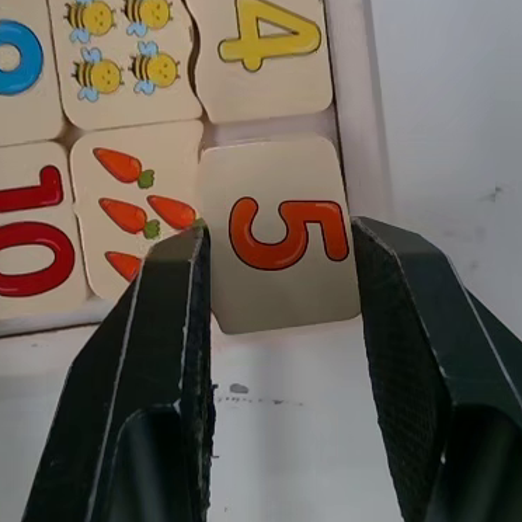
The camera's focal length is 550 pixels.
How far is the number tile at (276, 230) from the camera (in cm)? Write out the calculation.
True span ≈ 3.4 cm
Opposite edges: (265, 142), (288, 326)
Span in pixels = sqrt((288 - 265)^2 + (326 - 142)^2) = 185 px
Distance = focal length * true span / span in pixels = 550 * 3.4 / 185 = 10.1 cm
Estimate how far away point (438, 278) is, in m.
0.075
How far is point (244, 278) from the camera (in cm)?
9.8
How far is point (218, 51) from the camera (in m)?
0.112
